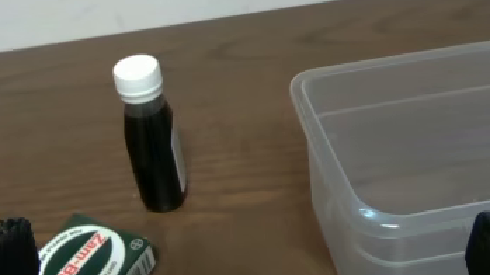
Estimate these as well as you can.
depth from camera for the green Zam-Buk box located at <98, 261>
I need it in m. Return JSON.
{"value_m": 0.279}
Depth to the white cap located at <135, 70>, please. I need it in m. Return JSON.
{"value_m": 0.298}
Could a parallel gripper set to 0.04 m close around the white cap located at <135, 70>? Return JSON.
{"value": true}
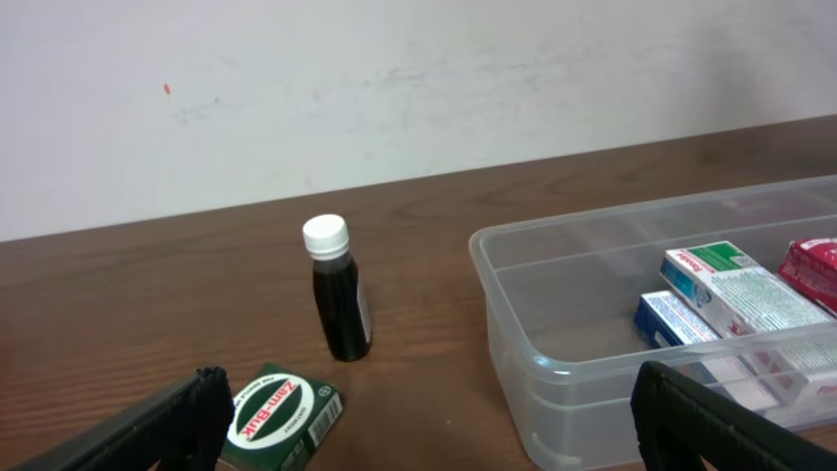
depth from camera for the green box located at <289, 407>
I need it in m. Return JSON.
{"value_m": 0.268}
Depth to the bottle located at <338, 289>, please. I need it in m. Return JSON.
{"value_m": 0.298}
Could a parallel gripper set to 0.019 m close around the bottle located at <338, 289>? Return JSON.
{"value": false}
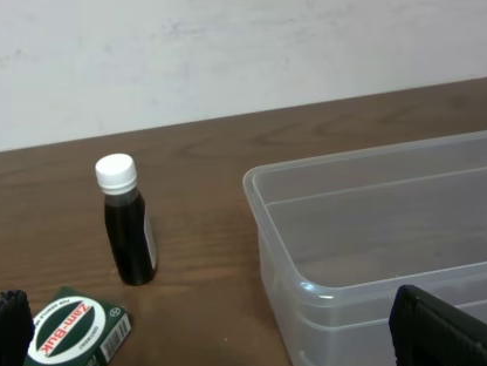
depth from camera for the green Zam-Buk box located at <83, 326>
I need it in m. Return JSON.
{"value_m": 0.279}
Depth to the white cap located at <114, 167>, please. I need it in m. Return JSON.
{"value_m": 0.298}
